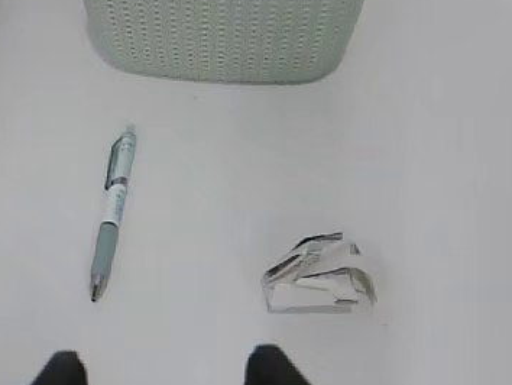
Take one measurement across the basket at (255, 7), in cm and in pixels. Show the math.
Real size ~ 18.5 cm
Edges: (86, 7), (360, 7)
Apparent size = 360 - 86 = 274 px
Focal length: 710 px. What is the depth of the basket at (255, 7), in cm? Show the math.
Distance = focal length * real size / apparent size = 710 * 18.5 / 274 = 47.9 cm
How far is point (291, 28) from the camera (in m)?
0.473
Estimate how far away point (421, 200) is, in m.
0.443
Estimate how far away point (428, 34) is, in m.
0.546
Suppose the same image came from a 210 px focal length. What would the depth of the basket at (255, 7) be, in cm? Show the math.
Distance = focal length * real size / apparent size = 210 * 18.5 / 274 = 14.2 cm
